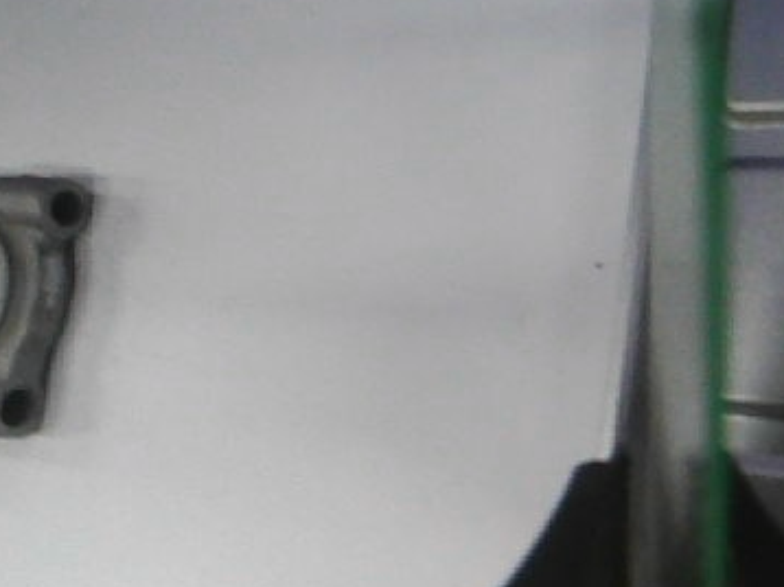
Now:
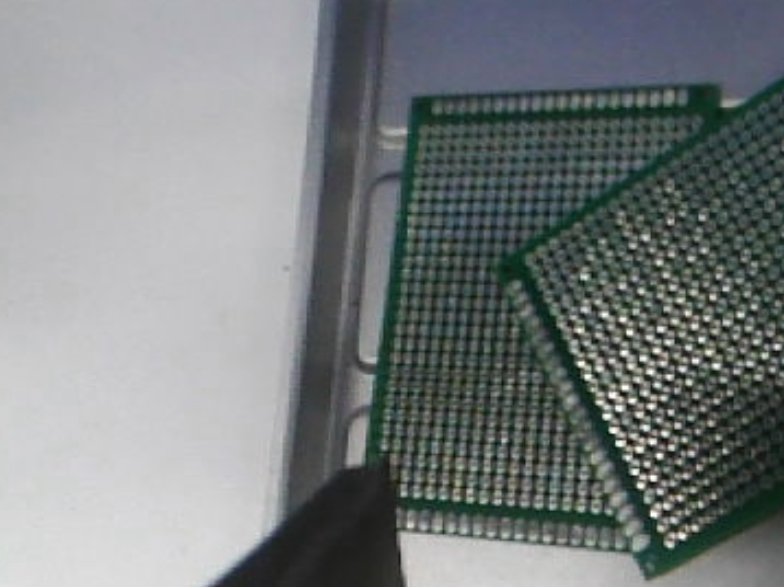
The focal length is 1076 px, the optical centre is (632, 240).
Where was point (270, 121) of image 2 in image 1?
[585, 82]
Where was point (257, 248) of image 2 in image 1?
[568, 235]
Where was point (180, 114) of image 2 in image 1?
[478, 68]
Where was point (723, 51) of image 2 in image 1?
out of view
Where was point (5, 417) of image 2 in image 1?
[278, 403]
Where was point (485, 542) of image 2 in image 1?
out of view
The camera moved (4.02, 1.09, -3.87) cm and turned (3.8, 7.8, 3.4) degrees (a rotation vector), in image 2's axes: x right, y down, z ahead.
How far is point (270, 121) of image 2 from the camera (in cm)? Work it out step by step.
In image 1: (585, 82)
Lens distortion: small
Without the rotation = (585, 82) rotated by (-3.8, -7.8, -3.4) degrees = (430, 160)
Disparity in x = 430 - 270 = 160 px
Pixels from centre = 430 - 632 = -202 px
Depth = (focal length · move right - pixels from centre · move ahead) / disparity = (1076 · 4.02 - (-202) · (-3.87)) / 160 = (4325.52 - 781.74) / 160 = 3543.78 / 160 = 22.1 cm
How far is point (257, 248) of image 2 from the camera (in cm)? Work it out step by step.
In image 1: (568, 235)
Lens distortion: small
Without the rotation = (568, 235) rotated by (-3.8, -7.8, -3.4) degrees = (421, 315)
Disparity in x = 421 - 257 = 164 px
Pixels from centre = 421 - 632 = -211 px
Depth = (focal length · move right - pixels from centre · move ahead) / disparity = (1076 · 4.02 - (-211) · (-3.87)) / 164 = (4325.52 - 816.57) / 164 = 3508.95 / 164 = 21.4 cm
